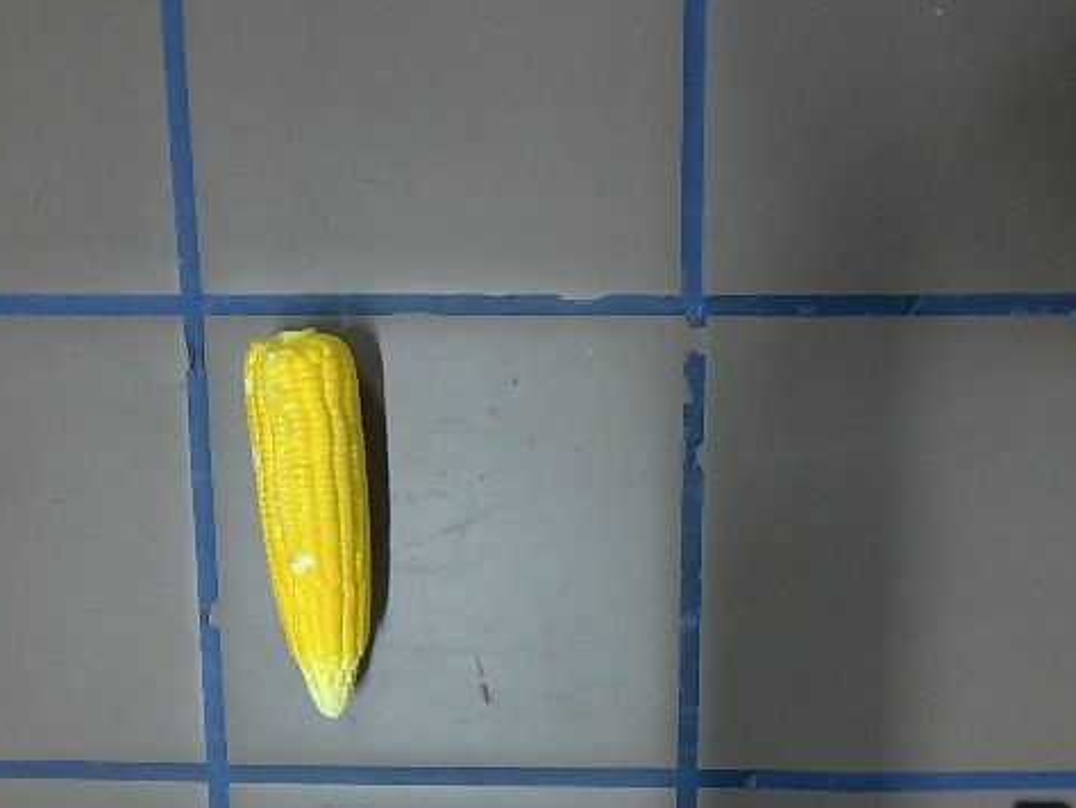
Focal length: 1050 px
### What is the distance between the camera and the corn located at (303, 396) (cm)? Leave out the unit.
46.5

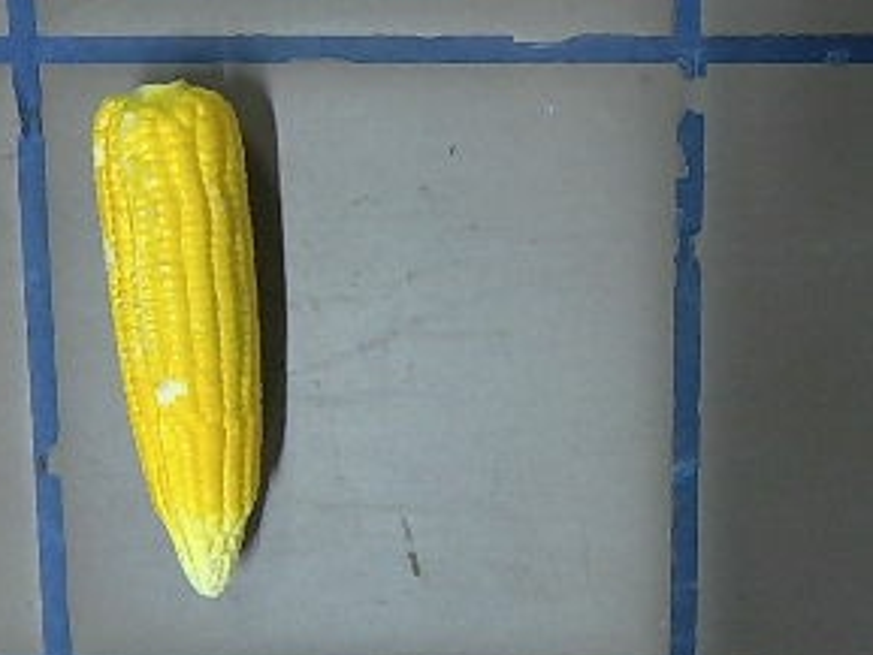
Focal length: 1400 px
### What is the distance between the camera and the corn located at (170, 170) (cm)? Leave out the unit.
46.8

